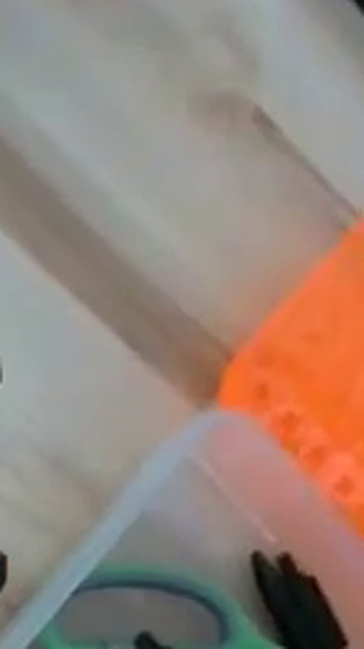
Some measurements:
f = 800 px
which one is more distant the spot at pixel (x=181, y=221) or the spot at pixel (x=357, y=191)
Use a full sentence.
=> Looking at the spot at pixel (x=181, y=221) and the spot at pixel (x=357, y=191), the one further back is the spot at pixel (x=357, y=191).
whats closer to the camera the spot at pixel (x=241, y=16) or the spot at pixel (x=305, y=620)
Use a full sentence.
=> From the camera's viewpoint, the closer of the spot at pixel (x=241, y=16) and the spot at pixel (x=305, y=620) is the spot at pixel (x=305, y=620).
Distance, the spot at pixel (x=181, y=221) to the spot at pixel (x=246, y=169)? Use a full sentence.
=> The straight-line distance between the spot at pixel (x=181, y=221) and the spot at pixel (x=246, y=169) is 0.044 meters.
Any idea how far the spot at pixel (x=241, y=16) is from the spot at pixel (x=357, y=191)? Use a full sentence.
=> The segment joining the spot at pixel (x=241, y=16) and the spot at pixel (x=357, y=191) has a length of 0.093 meters.
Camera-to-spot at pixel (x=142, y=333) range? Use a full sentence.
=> The estimated depth of the spot at pixel (x=142, y=333) from the camera is 0.297 meters.
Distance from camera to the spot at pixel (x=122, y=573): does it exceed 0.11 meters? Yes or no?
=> yes
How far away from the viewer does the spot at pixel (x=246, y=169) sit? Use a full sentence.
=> The estimated depth of the spot at pixel (x=246, y=169) from the camera is 0.347 meters.
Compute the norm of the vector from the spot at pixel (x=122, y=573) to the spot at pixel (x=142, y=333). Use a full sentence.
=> A straight line from the spot at pixel (x=122, y=573) to the spot at pixel (x=142, y=333) would be 0.089 meters long.
